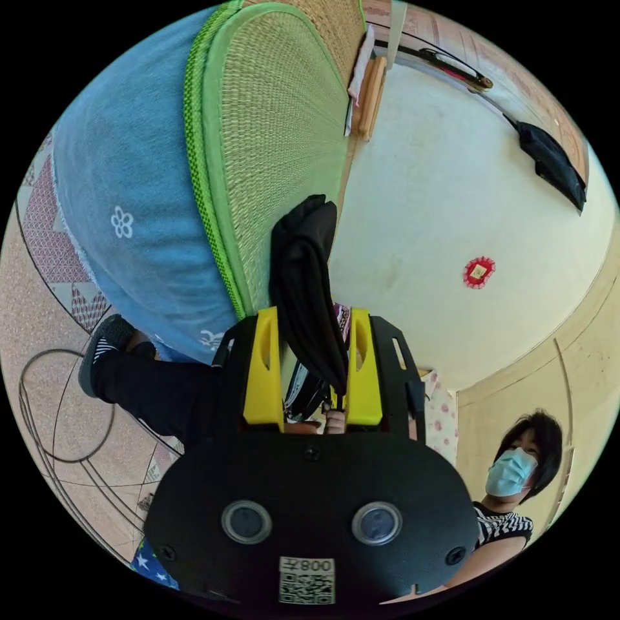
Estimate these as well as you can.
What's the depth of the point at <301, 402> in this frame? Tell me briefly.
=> 93.4 cm from the camera.
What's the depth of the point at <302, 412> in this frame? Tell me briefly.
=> 91.8 cm from the camera.
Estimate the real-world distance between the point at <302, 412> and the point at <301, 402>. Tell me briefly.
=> Somewhere around 5.5 cm.
